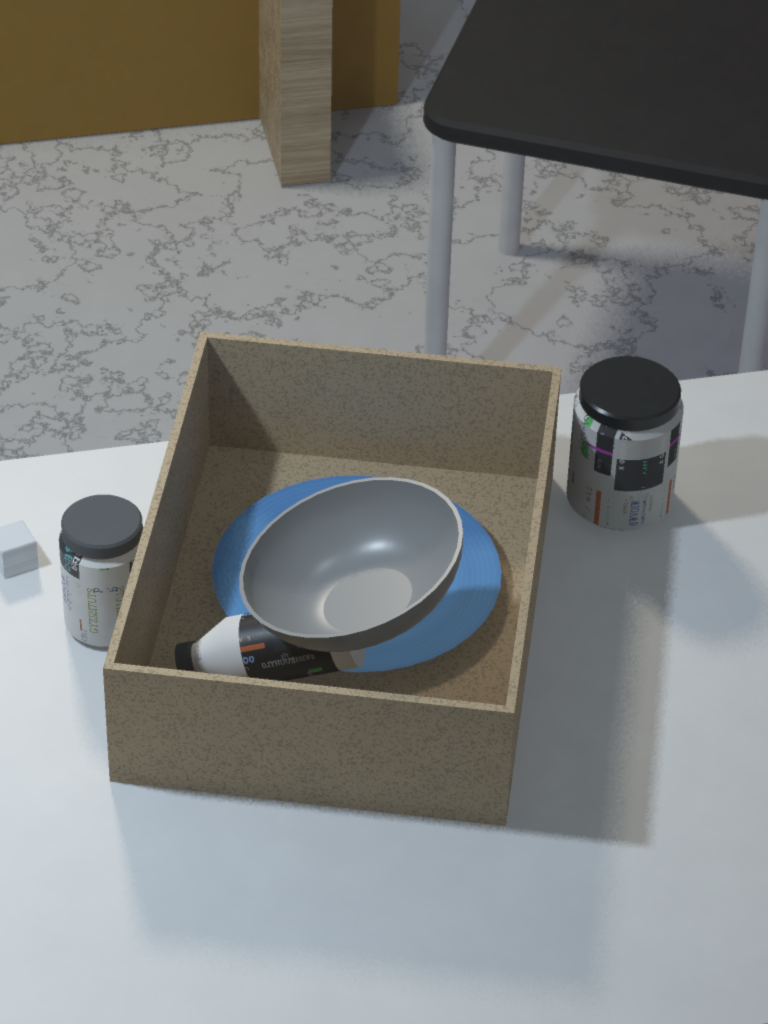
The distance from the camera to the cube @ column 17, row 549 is 2.34 meters.
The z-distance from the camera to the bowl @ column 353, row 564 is 2.23 meters.
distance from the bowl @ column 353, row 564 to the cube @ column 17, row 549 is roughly 0.29 meters
